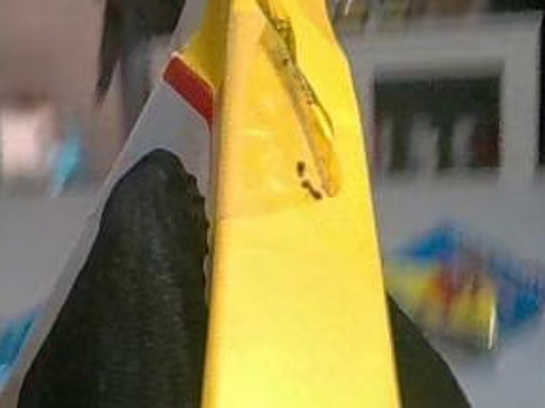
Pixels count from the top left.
From the lens, pixel (164, 238) is about 7 centimetres away.
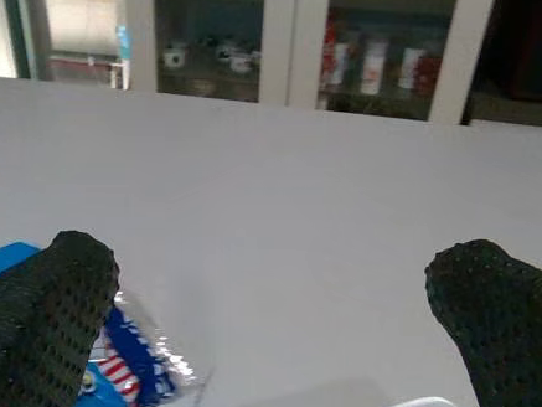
From the lens, pixel (328, 89) is about 103 centimetres away.
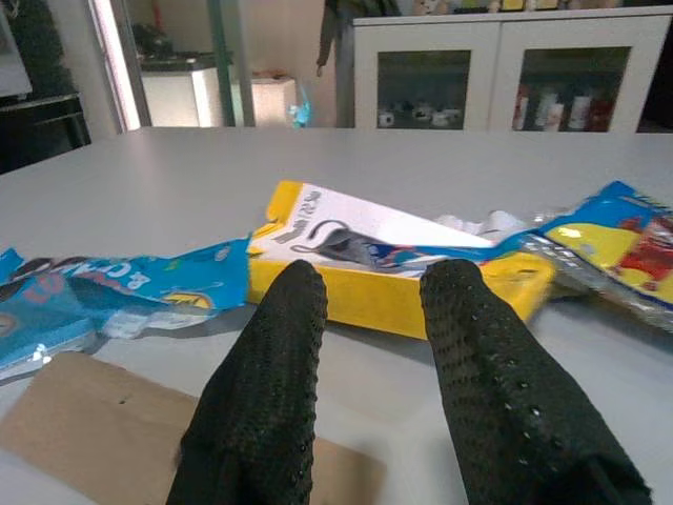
From the lens, pixel (580, 24) is about 95 centimetres away.
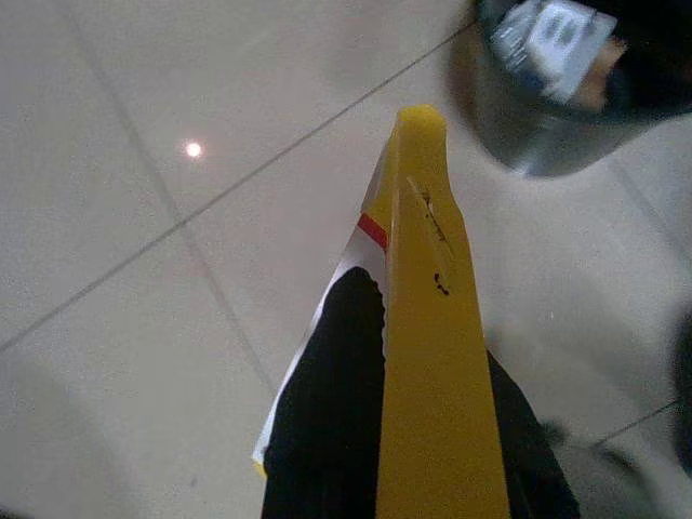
From the lens, the long yellow wrapper seen at (431, 325) is about 7 centimetres away.
